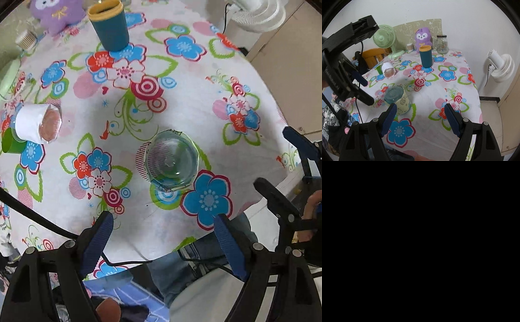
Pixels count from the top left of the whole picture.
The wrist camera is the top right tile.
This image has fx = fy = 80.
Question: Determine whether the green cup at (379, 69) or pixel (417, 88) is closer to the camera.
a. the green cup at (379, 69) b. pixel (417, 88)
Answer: b

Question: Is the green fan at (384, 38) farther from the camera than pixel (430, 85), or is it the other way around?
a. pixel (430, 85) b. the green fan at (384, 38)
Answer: b

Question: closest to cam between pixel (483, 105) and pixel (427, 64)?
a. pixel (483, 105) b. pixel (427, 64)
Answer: b

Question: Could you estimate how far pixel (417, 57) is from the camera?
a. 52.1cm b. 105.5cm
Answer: a

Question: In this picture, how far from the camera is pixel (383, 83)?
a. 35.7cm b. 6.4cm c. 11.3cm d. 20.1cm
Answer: a

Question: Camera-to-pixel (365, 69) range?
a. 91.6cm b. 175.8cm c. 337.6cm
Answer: a

